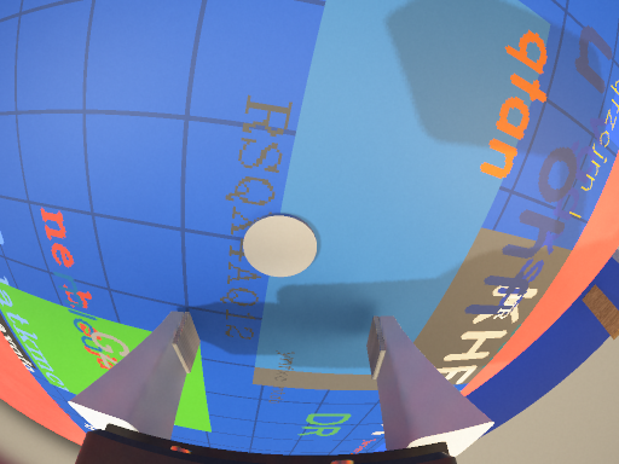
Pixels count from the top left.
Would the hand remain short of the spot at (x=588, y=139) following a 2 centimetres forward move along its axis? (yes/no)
No
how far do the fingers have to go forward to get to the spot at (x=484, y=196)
Roughly 0.6 centimetres ahead of the tips.
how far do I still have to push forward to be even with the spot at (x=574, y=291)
Still 1.3 centimetres.
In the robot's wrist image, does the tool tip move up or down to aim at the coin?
Shift up.
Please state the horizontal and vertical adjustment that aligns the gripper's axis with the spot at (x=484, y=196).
6.5 centimetres to the right and 5.1 centimetres up, roughly.
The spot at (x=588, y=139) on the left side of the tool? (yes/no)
No
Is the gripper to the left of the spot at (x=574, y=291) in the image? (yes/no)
Yes
